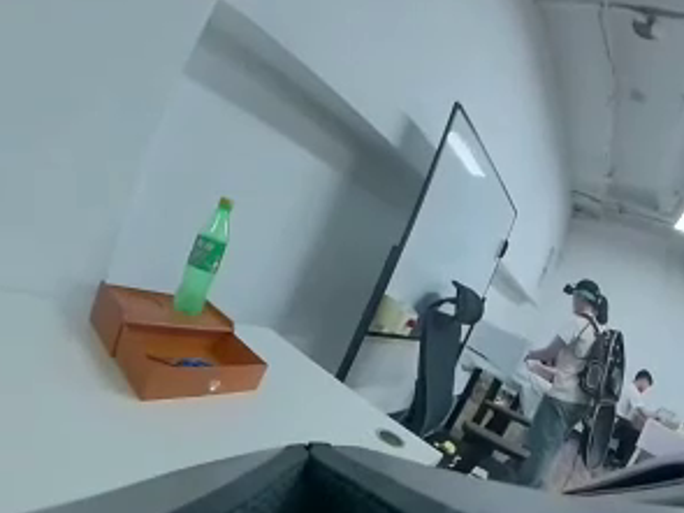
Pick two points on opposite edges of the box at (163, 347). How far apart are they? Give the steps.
True size ≈ 28.9 cm
Endpoints: (101, 337), (266, 364)
Size in pixels = √((266 − 101)² + (364 − 337)²) = 167 px
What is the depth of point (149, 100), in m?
0.598
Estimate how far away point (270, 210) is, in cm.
109.9
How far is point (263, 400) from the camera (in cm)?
60.2
